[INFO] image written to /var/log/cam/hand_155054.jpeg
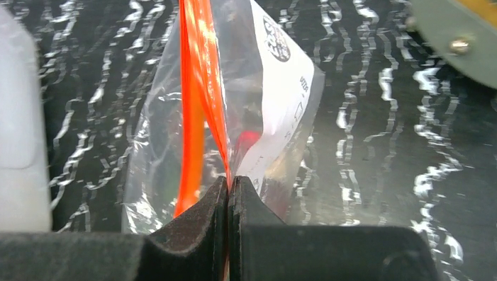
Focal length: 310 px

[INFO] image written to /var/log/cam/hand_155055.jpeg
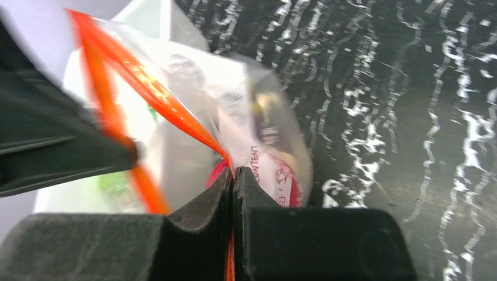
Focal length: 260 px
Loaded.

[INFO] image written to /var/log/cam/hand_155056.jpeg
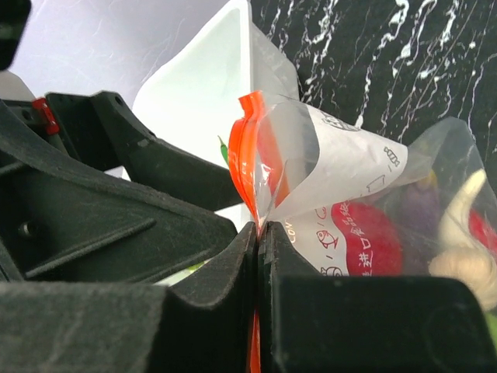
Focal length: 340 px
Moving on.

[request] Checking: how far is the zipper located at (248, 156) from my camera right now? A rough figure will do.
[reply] About 5 in
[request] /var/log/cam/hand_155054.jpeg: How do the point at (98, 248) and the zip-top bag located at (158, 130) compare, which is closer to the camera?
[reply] The point at (98, 248)
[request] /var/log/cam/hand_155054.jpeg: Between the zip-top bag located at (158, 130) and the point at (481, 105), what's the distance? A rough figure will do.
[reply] About 17 in
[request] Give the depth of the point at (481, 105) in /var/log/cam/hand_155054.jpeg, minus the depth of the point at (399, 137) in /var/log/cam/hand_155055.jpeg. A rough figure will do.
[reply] 3 in
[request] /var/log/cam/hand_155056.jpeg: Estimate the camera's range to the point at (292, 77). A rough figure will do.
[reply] About 21 in
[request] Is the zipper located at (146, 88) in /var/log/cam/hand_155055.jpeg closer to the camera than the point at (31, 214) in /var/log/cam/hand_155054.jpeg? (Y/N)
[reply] Y
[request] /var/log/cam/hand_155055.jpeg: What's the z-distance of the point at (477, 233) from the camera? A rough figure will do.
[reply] About 10 in
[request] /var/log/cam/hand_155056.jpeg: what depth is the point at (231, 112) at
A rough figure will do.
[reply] About 26 in
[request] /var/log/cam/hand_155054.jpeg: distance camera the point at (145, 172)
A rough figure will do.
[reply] About 16 in
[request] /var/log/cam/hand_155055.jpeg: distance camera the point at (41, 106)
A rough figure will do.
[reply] About 5 in
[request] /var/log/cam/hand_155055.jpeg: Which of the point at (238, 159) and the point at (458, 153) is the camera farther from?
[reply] The point at (458, 153)
